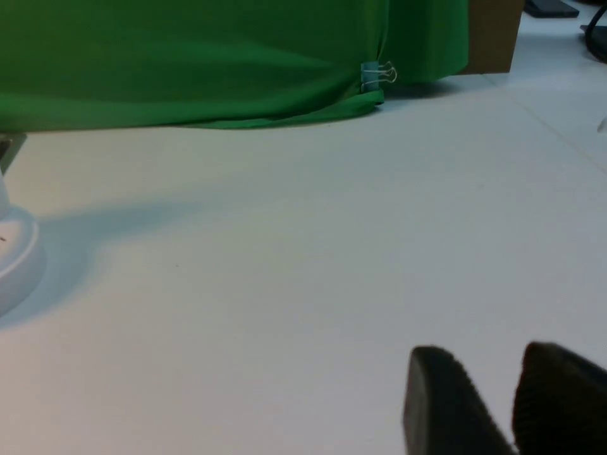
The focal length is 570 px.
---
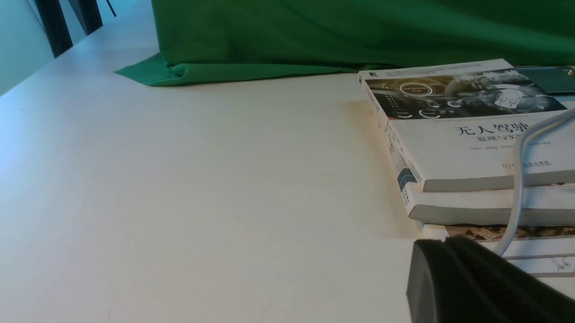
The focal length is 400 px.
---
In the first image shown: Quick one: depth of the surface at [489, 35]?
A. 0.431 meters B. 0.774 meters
B
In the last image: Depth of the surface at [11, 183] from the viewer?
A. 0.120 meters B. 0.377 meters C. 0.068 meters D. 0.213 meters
B
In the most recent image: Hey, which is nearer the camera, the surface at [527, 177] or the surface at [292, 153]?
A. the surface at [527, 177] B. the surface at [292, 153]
A
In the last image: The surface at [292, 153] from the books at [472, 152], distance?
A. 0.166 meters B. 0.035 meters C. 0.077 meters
A
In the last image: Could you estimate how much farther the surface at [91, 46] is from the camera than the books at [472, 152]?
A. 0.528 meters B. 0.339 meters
B
